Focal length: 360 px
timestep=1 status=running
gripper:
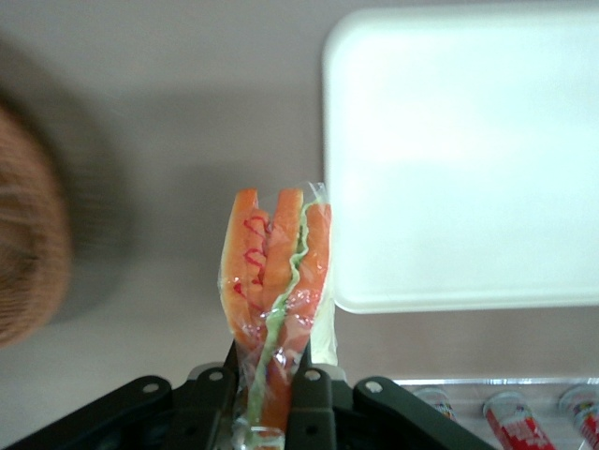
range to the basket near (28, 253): 334 millimetres
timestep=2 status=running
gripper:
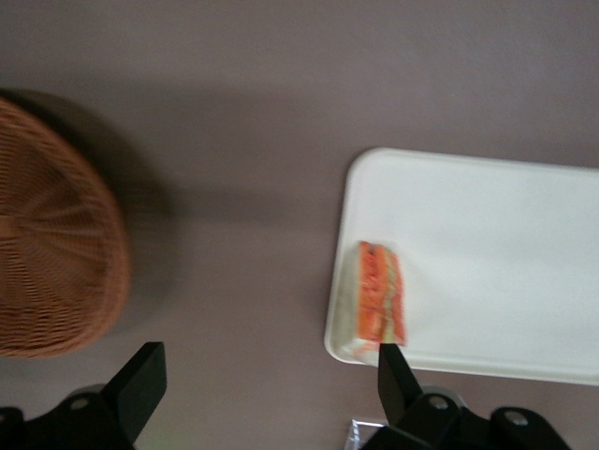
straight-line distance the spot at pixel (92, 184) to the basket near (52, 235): 116 millimetres
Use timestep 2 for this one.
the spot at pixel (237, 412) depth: 508 millimetres
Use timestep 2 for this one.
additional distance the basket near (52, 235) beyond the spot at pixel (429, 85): 58 millimetres
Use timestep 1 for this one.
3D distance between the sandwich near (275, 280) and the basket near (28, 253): 313 millimetres
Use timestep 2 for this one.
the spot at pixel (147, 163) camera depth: 369 millimetres
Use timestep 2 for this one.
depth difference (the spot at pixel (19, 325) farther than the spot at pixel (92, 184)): 99 millimetres
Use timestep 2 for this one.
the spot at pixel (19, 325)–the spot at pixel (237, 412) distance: 293 millimetres
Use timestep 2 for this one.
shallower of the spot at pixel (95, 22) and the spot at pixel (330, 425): the spot at pixel (95, 22)
